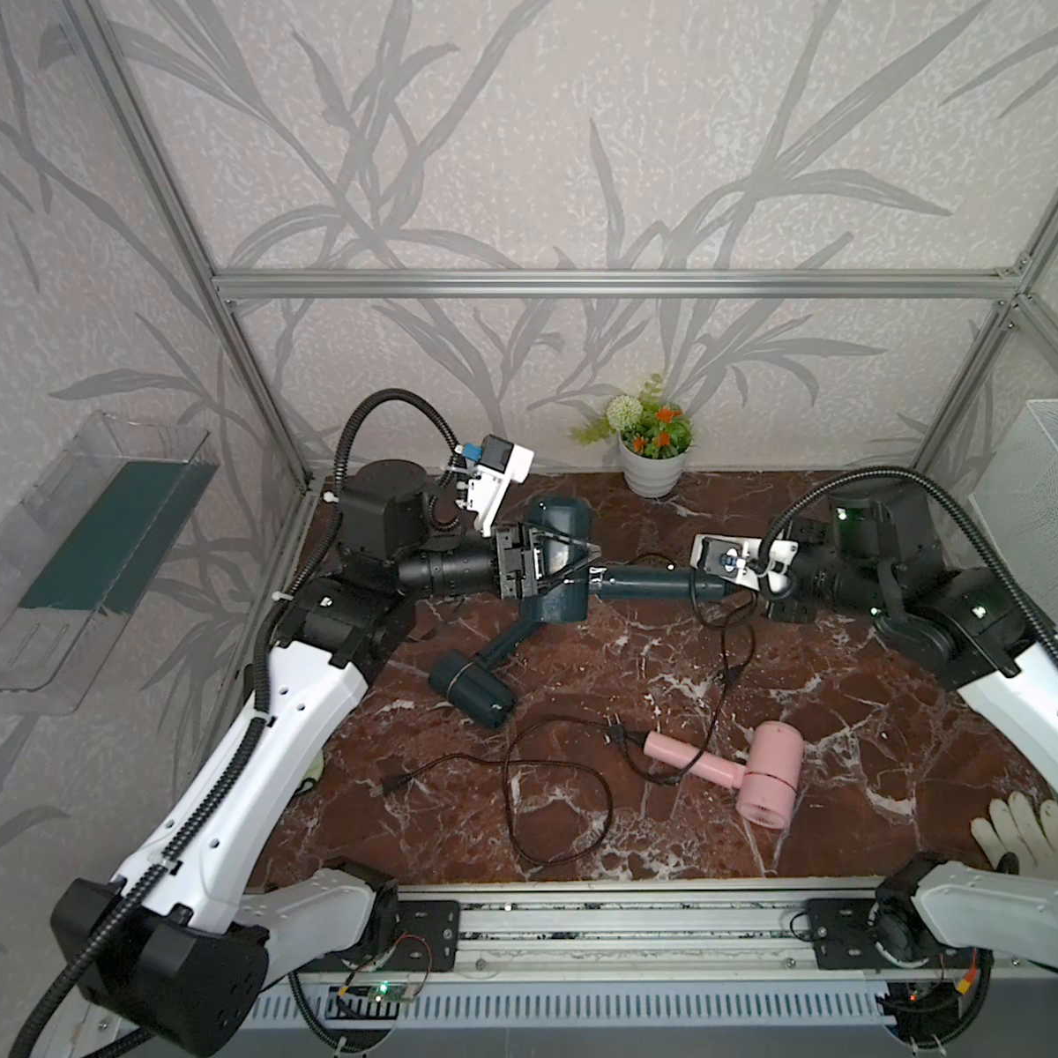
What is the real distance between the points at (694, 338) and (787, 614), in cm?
59.7
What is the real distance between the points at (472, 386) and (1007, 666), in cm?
90.7
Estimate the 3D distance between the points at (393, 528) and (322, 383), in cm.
71.6
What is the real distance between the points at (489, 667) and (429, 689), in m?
0.090
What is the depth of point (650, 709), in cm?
93.1
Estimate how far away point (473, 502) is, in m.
0.596
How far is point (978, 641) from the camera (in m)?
0.442
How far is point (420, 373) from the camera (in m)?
1.103
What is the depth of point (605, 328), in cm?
104.5
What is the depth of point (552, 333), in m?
1.049
